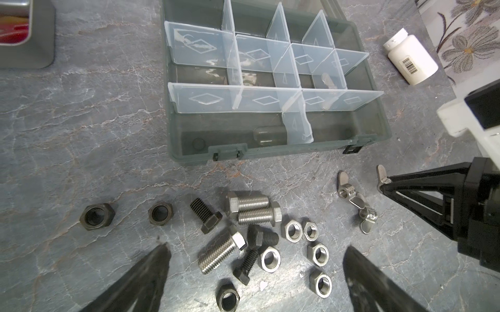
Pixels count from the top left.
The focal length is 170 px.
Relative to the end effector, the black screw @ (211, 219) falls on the left.
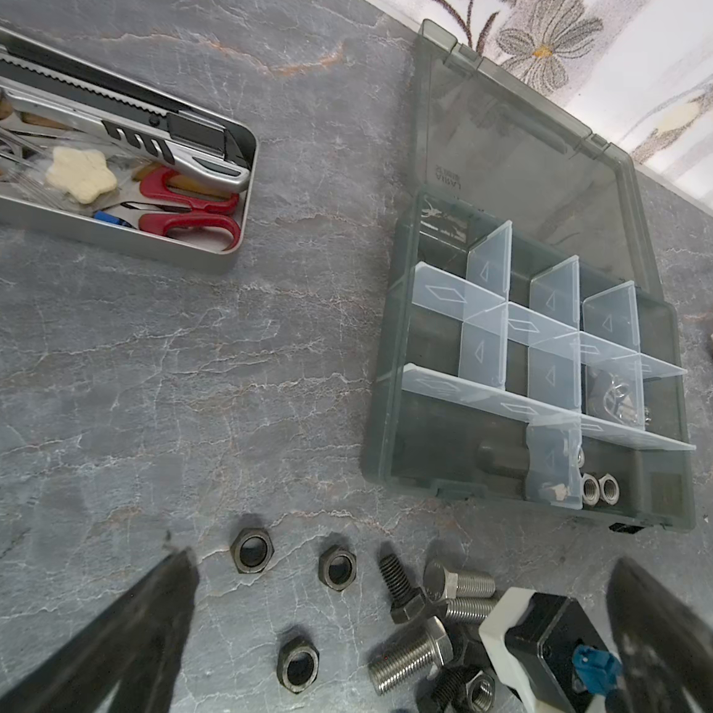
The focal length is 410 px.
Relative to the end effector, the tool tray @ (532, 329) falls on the right.
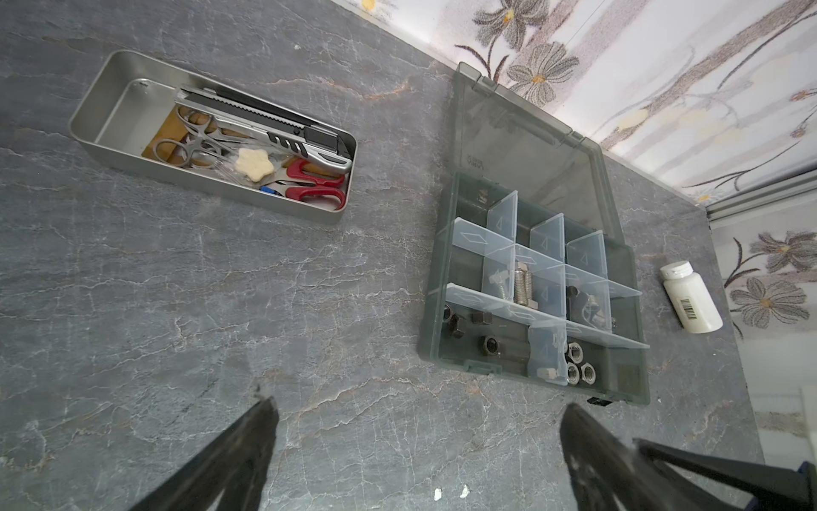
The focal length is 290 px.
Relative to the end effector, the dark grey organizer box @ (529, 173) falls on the right.
